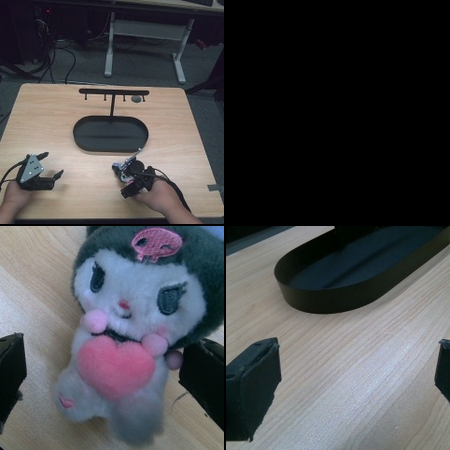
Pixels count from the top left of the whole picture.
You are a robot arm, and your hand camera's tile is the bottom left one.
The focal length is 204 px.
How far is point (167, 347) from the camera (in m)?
0.088
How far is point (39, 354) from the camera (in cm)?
13.2
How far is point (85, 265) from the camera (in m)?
0.088
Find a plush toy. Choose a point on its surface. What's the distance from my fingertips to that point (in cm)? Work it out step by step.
Where the fingertips would meet: pixel (101, 349), depth ≈ 11.2 cm
Plush toy: pixel (126, 347), depth ≈ 8.6 cm
Forward = object depth - fingertip depth = 8.6 - 11.2 = -2.6 cm
Right of the fingertips ≈ 0.8 cm
Down from the fingertips ≈ -0.2 cm
Straight-line distance = sqrt(forward^2 + right^2 + down^2) = sqrt((-2.6)^2 + 0.8^2 + (-0.2)^2) = 2.7 cm
